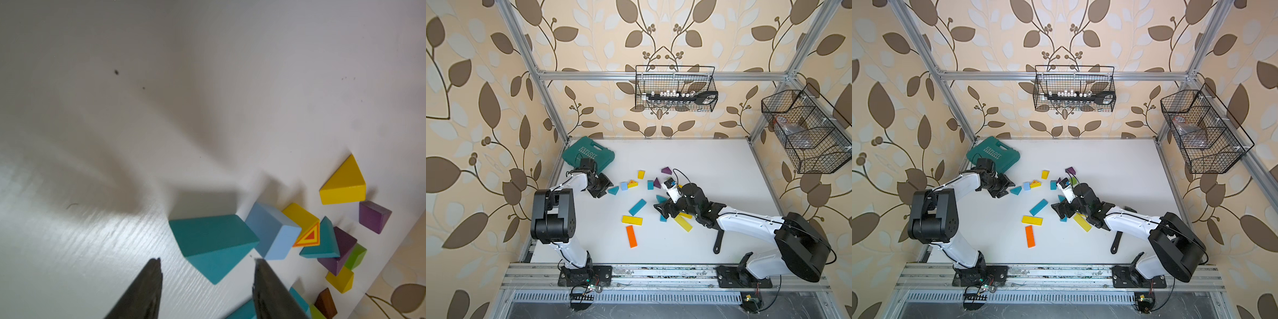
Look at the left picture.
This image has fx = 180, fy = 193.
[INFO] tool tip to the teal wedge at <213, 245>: 0.6 in
